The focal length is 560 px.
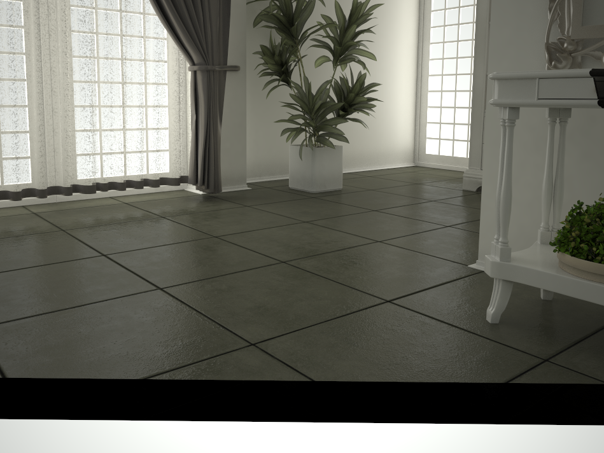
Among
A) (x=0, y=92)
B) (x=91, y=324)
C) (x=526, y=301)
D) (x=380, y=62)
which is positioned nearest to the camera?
(x=91, y=324)

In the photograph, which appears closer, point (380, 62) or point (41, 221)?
point (41, 221)

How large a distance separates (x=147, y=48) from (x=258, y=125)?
1.31 meters

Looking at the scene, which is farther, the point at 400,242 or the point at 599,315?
the point at 400,242

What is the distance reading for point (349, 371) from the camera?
1.53 metres

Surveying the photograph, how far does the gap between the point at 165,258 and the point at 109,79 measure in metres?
1.69

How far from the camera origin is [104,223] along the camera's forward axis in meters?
3.23

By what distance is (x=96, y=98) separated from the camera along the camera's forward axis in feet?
11.9

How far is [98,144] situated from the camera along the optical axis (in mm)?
3691

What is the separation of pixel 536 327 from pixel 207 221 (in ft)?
6.55

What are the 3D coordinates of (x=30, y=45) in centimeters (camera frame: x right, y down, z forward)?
(-164, -109, 331)

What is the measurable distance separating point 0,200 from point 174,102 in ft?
4.18

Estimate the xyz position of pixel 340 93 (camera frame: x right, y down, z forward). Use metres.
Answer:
(0.31, -1.04, 4.35)

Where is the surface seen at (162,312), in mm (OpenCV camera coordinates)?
(-469, 286, 1925)

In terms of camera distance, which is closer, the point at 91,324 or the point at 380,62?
the point at 91,324

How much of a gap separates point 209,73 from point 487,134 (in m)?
2.11

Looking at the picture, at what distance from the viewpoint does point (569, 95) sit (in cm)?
154

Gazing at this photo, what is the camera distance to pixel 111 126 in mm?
3707

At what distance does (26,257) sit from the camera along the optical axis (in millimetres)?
2532

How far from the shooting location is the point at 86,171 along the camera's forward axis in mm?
3597

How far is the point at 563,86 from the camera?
1548mm

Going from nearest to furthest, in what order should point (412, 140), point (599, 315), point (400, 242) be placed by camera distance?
point (599, 315), point (400, 242), point (412, 140)

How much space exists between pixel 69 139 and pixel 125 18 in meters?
0.87
